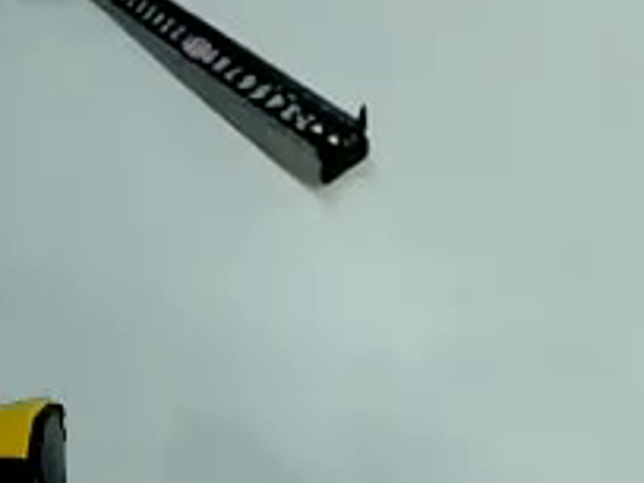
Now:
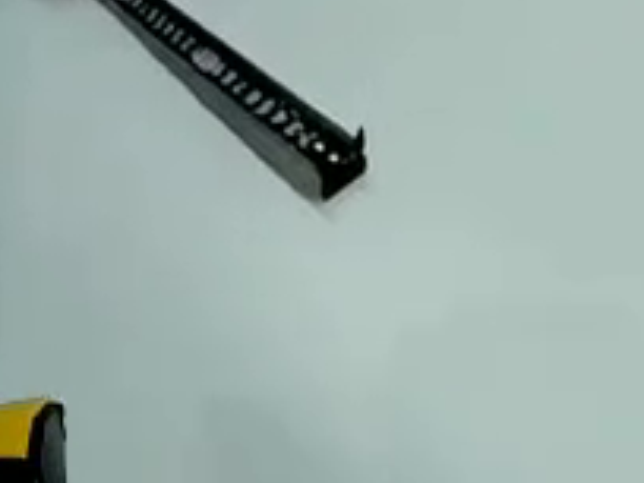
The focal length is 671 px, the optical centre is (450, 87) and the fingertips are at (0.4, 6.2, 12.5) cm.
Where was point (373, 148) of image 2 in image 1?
[375, 130]
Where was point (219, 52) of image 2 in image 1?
[211, 39]
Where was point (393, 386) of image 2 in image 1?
[399, 379]
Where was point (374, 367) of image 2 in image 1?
[370, 362]
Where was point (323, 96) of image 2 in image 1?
[320, 83]
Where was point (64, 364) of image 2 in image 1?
[43, 358]
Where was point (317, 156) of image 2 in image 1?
[316, 138]
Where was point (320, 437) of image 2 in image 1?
[320, 435]
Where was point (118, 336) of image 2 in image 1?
[101, 328]
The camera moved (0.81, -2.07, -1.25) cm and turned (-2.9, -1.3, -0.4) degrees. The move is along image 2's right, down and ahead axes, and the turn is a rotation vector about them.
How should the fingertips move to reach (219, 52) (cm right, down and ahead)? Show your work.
Same point in image 1: (211, 39)
Lens distortion: small
Without the rotation = (211, 39) rotated by (2.9, 1.3, 0.4) degrees = (227, 4)
Shift in y = 4 - 52 = -48 px
Pixels from centre = 4 - 87 = -83 px
Depth = (focal length × move down - pixels from centre × move ahead) / shift = (671 × (-2.07) - (-83) × (-1.25)) / (-48) = (-1388.97 - 103.75) / (-48) = -1492.72 / (-48) = 31.1 cm
Right of the camera ≈ -11.2 cm
Down from the camera ≈ -1.7 cm
From the fingertips = (right, down, depth) - fingertips = (-11.2, -1.7, 31.1) - (0.4, 6.2, 12.5) = (-11.6, -7.9, 18.6) cm
Is that point where the fingertips would close? no
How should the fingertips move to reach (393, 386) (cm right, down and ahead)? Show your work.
Same point in image 1: (399, 379)
Lens distortion: too large to triangulate
Estimated depth ≈ 20.9 cm
Right of the camera ≈ -1.9 cm
Down from the camera ≈ 10.1 cm
From the fingertips = (right, down, depth) - fingertips = (-1.9, 10.1, 20.9) - (0.4, 6.2, 12.5) = (-2.3, 3.9, 8.4) cm
Is that point where the fingertips would close? no
